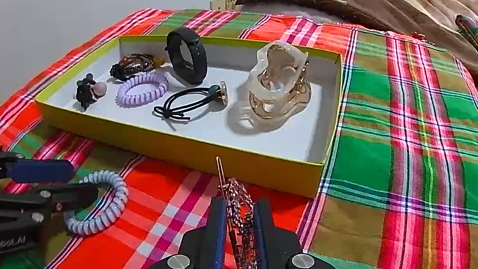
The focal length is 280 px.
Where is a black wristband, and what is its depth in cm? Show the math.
Location: (194, 71)
Edge pixels: (177, 28), (198, 84)
Apparent size = √((198 - 177)² + (84 - 28)²) = 60 px
Real size ≈ 5.9 cm
Depth = focal length × real size / apparent size = 280 × 5.9 / 60 = 27.5 cm
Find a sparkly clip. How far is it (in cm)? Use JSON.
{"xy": [240, 239], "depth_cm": 12.0}
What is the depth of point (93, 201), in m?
0.184
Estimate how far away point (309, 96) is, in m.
0.245
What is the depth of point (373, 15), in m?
0.433
